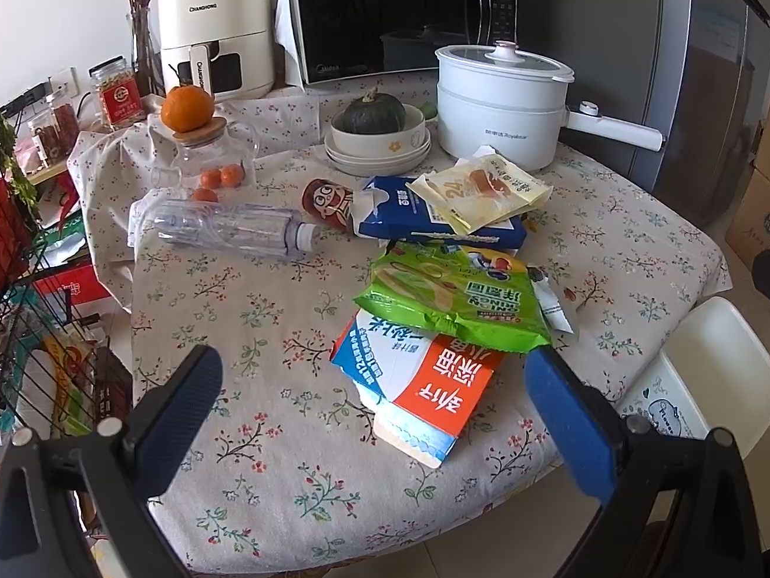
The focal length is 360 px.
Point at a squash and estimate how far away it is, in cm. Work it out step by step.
Position in the image: (373, 113)
Opposite edges: (343, 112), (405, 112)
Span in the image = 405 - 343 = 62 px
Physical span ~ 9.6 cm
Distance from the camera = focal length * physical span / span in the image = 360 * 9.6 / 62 = 55.7 cm
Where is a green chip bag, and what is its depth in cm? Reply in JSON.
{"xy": [470, 294], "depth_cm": 28.5}
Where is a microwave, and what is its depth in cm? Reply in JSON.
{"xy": [369, 10], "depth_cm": 53.8}
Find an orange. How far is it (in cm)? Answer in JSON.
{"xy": [190, 106], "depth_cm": 42.9}
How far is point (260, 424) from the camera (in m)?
0.262
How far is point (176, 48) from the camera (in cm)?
54.5
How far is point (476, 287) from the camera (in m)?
0.294
